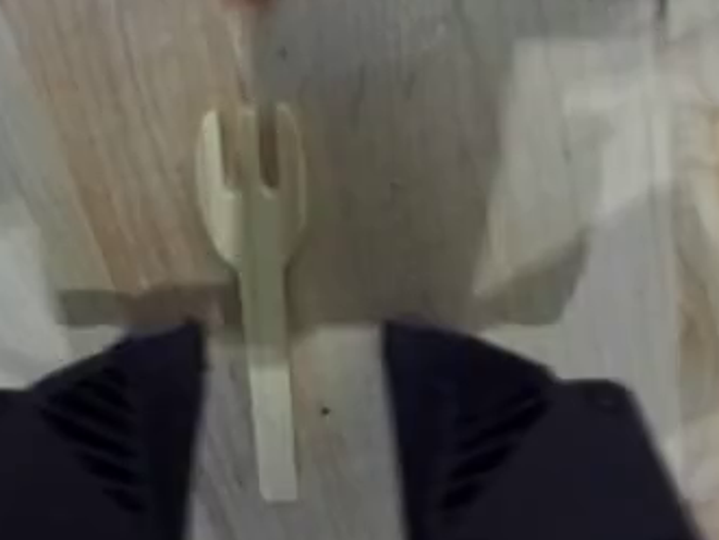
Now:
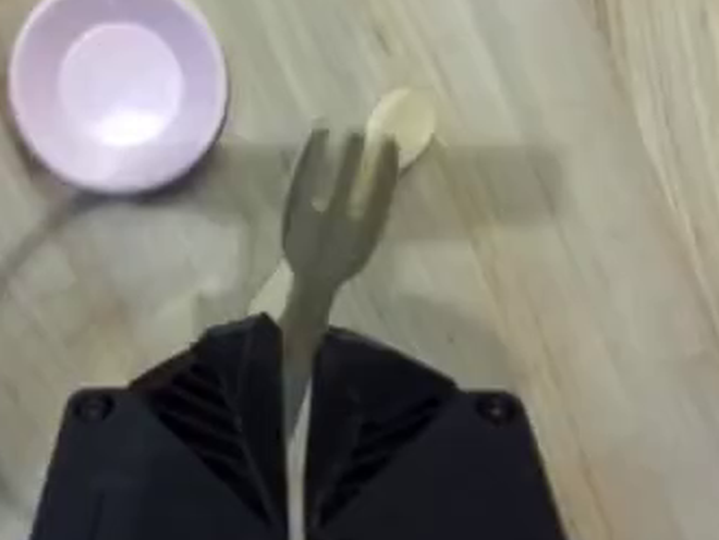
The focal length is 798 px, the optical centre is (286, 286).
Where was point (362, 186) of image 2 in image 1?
moved
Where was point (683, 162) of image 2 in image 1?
out of view
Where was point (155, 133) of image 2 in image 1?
out of view
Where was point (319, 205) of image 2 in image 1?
moved
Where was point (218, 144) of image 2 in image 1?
out of view
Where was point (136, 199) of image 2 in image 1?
out of view
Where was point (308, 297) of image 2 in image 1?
moved
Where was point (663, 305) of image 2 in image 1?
out of view
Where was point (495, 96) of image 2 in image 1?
out of view
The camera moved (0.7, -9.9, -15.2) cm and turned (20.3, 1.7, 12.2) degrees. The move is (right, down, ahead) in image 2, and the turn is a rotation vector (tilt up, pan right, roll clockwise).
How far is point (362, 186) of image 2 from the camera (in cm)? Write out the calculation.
In image 1: it moved, so can't triangulate
Depth ≈ 20.1 cm
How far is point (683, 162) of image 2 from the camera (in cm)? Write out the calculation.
In image 1: out of view, so can't triangulate
Depth ≈ 32.3 cm
